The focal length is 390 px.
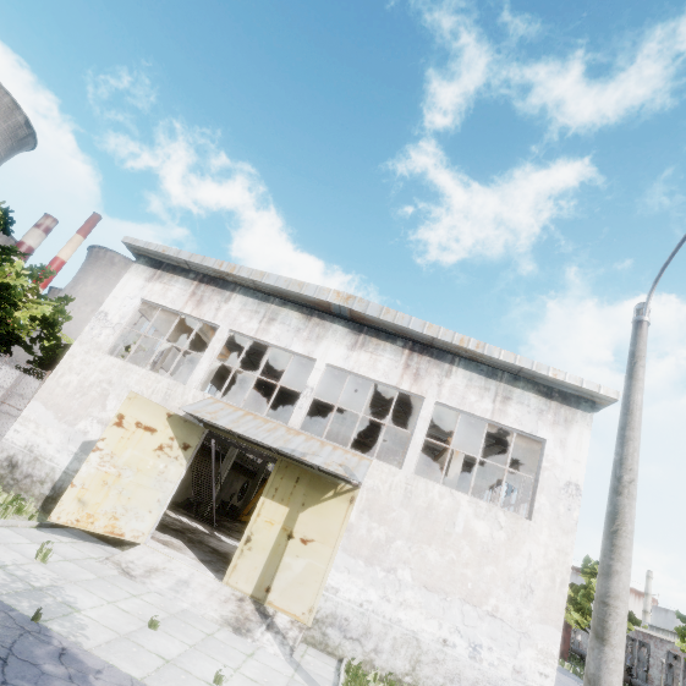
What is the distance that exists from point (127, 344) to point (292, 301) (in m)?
21.6

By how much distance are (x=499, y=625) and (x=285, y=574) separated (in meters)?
6.13

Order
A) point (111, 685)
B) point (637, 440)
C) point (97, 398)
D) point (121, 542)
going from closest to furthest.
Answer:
point (111, 685)
point (637, 440)
point (121, 542)
point (97, 398)

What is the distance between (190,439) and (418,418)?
7.70 m

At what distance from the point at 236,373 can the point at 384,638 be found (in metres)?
14.8

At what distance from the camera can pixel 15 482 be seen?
509 inches

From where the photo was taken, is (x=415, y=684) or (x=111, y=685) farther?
(x=415, y=684)

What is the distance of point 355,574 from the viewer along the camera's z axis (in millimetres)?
11238

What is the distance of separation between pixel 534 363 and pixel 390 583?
8.35m

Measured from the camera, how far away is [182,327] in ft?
68.6

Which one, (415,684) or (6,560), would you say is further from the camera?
(415,684)

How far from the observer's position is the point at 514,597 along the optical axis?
425 inches

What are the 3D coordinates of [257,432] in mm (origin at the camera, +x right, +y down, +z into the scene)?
(-2649, 2779, 12041)

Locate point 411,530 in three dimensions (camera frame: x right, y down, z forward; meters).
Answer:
(2.08, 5.69, 11.69)

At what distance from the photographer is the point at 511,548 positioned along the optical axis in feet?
37.2

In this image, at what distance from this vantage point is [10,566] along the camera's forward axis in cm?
778

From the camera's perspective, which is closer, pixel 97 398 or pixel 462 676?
pixel 462 676

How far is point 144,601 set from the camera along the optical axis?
889 centimetres

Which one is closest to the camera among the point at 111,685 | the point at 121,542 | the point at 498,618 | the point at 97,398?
the point at 111,685

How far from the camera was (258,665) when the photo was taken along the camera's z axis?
8.05m

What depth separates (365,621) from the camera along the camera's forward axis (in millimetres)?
10704

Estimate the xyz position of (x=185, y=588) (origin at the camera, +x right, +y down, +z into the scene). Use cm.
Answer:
(-424, 661, 1033)

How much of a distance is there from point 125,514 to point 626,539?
12.3 metres
